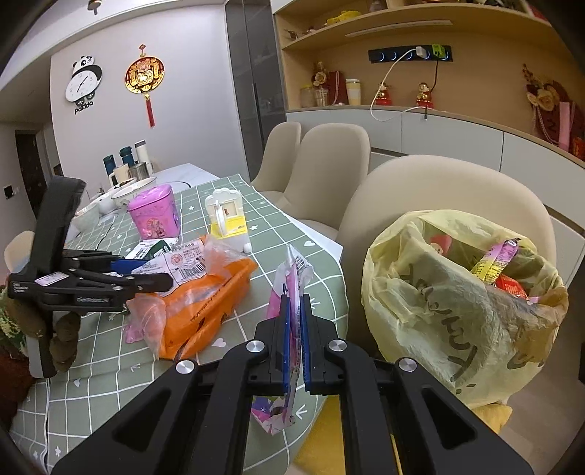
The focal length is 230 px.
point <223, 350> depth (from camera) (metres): 0.183
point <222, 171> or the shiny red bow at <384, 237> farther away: no shiny red bow in this image
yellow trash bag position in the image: <439, 329>
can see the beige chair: yes
